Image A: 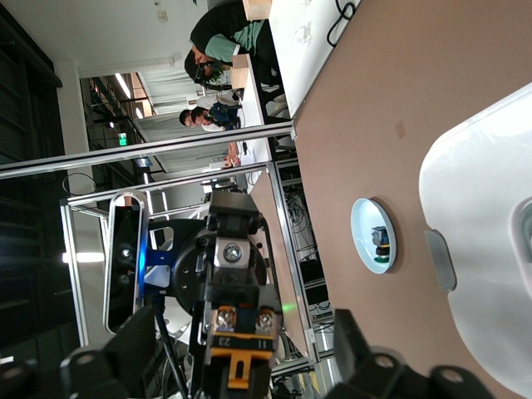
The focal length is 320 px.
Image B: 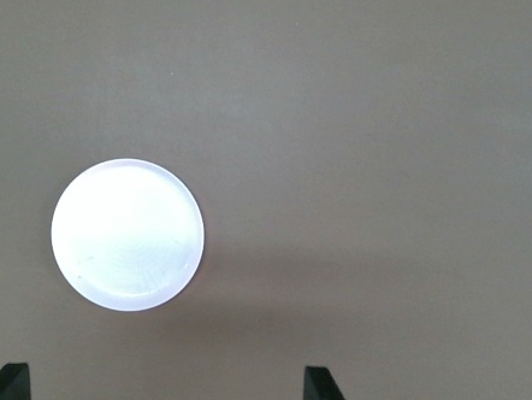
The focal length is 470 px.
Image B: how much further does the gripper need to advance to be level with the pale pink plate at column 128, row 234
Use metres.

0.408 m.

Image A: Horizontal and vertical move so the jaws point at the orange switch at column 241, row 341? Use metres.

0.004 m to the left, 0.022 m down.

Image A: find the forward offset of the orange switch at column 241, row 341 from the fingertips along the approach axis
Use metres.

0.017 m.

